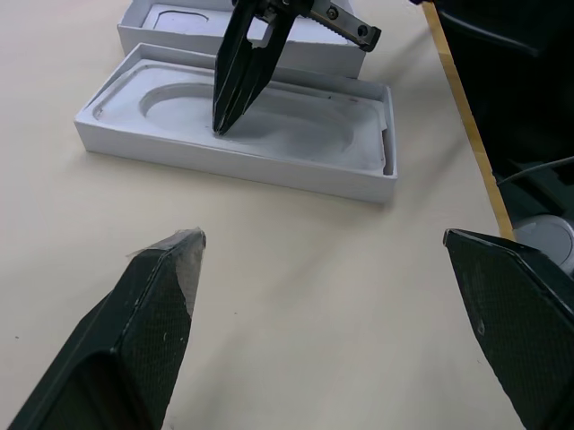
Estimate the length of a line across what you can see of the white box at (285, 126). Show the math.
Actual size ~ 18.2 cm
Edge pixels: (96, 93), (395, 146)
Apparent size = sqrt((395 - 96)**2 + (146 - 93)**2) = 304 px
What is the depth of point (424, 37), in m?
0.340
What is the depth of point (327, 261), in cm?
17.0
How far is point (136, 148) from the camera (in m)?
0.194
